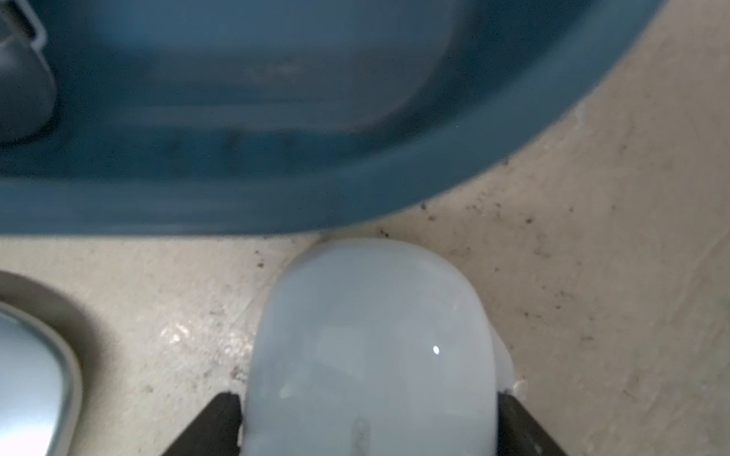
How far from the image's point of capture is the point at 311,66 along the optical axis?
100mm

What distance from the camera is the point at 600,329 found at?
106 millimetres

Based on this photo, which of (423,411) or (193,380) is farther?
(193,380)

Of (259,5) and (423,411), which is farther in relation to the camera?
(259,5)

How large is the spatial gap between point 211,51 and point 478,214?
8.4cm

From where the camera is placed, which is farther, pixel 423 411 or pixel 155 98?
pixel 155 98

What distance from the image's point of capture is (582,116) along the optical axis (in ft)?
0.326

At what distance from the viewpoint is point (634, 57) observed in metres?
0.097

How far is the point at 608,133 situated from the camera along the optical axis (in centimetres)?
9.9

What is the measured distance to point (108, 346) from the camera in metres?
0.115

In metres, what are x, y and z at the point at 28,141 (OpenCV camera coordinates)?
(-0.094, -0.023, 0.104)

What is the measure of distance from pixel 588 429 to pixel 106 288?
14.4cm

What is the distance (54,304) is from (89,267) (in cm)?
1.6

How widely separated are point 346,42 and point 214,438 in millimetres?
94

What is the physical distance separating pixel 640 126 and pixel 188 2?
0.126m

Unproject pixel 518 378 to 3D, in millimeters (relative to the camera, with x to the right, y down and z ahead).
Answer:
(43, 39, 109)

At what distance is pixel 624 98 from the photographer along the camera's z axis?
0.098 metres

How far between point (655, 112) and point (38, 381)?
17.7 cm

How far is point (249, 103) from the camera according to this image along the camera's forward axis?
0.102 m

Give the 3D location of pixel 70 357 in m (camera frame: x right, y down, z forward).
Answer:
(-0.082, 0.033, 0.107)

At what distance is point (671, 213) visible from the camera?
0.101 meters
